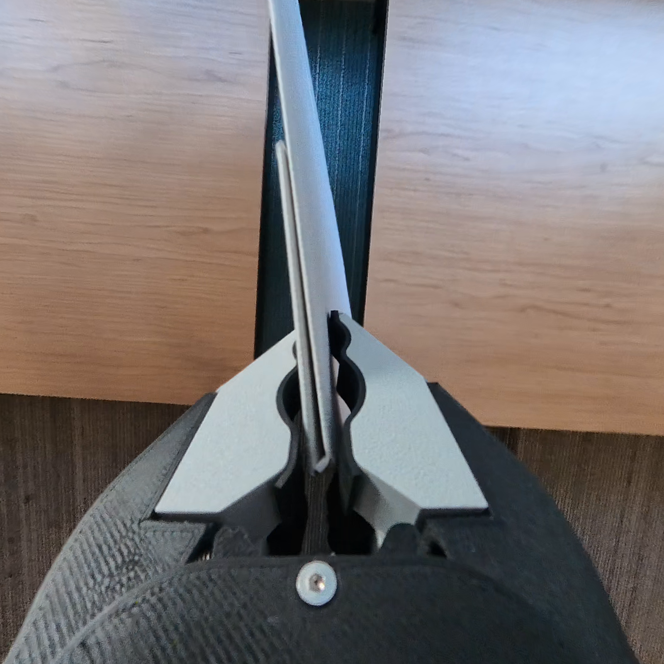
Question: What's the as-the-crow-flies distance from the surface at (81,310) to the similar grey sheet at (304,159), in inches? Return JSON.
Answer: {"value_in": 18.1}

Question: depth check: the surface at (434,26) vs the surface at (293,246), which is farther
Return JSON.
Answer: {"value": "surface at (434,26)"}

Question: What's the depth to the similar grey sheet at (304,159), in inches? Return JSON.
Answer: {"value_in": 5.0}

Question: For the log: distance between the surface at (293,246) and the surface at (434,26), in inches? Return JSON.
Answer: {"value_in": 19.9}

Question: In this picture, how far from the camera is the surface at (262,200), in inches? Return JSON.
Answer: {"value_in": 18.0}

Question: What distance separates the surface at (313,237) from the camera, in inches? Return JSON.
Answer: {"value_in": 4.9}

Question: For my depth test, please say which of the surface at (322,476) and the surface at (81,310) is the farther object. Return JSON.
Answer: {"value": "surface at (322,476)"}

